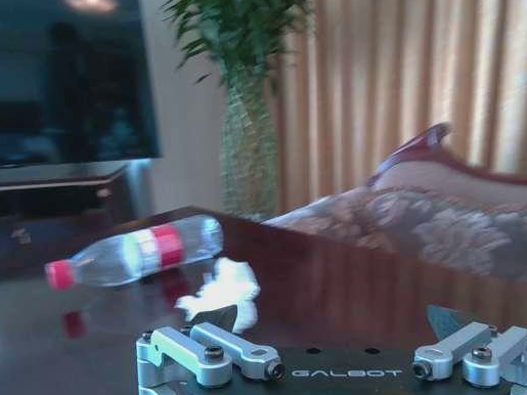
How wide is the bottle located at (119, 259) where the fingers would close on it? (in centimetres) 5.8 centimetres
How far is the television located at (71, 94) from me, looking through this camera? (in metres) 2.146 metres
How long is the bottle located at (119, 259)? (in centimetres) 21.3 centimetres
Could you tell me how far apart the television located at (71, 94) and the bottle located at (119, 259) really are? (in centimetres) 211.0 centimetres
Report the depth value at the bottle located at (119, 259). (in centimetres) 48.3 centimetres
